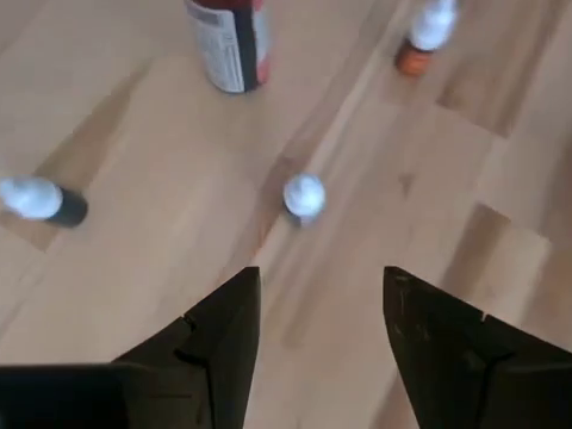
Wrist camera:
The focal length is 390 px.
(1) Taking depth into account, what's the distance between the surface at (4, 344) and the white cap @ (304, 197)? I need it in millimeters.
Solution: Roughly 163 mm.
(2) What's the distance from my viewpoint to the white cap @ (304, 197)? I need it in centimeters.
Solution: The white cap @ (304, 197) sits about 17.0 cm away.
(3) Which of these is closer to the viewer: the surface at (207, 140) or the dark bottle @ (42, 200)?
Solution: The dark bottle @ (42, 200) is in front.
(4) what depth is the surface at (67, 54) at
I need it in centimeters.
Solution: 21.7 cm, roughly.
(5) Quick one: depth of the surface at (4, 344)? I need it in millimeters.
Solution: I'd estimate 187 mm.
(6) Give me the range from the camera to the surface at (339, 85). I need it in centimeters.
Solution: Close to 21.9 cm.
